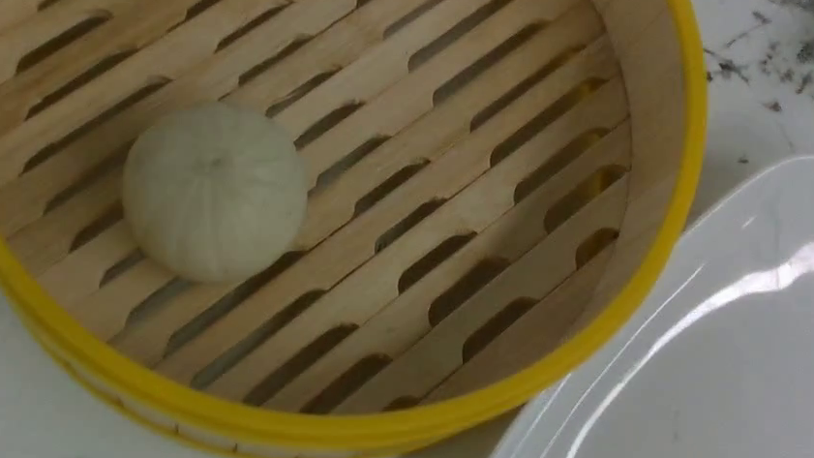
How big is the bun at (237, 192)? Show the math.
Real size: about 5.3 cm
Edges: (122, 192), (308, 192)
Apparent size = 308 - 122 = 186 px
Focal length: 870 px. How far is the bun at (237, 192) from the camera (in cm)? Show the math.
Distance = focal length * real size / apparent size = 870 * 5.3 / 186 = 24.8 cm
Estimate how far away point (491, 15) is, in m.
0.302
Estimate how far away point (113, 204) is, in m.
0.267
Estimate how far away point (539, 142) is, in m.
0.291
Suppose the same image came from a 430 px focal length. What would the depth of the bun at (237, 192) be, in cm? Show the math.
Distance = focal length * real size / apparent size = 430 * 5.3 / 186 = 12.3 cm
